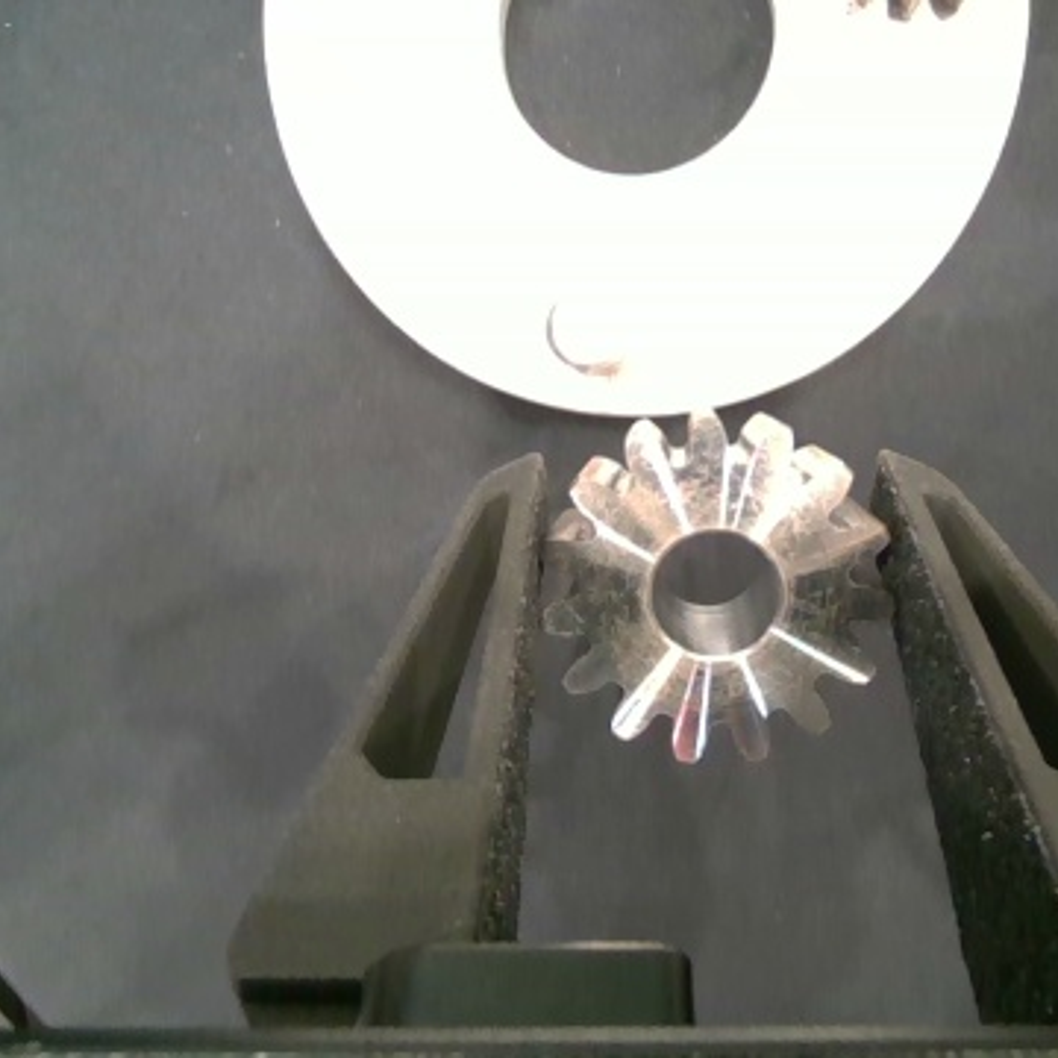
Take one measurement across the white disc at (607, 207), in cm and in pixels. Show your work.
Physical span ~ 12.3 cm
Opposite edges: (307, 207), (974, 207)
Span in the image = 974 - 307 = 667 px
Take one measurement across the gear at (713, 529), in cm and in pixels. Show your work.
Physical span ~ 3.6 cm
Opposite edges: (709, 412), (721, 720)
Span in the image = sqrt((721 - 709)**2 + (720 - 412)**2) = 308 px
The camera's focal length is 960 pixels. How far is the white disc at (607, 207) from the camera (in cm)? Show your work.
Distance = focal length * physical span / span in the image = 960 * 12.3 / 667 = 17.7 cm
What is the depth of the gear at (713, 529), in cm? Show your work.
Distance = focal length * physical span / span in the image = 960 * 3.6 / 308 = 11.2 cm
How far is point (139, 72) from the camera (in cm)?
18.6
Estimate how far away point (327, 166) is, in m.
0.18
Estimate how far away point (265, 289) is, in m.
0.19
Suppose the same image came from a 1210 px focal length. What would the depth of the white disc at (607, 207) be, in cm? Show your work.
Distance = focal length * physical span / span in the image = 1210 * 12.3 / 667 = 22.3 cm
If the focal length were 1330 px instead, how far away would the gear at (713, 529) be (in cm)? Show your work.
Distance = focal length * physical span / span in the image = 1330 * 3.6 / 308 = 15.5 cm
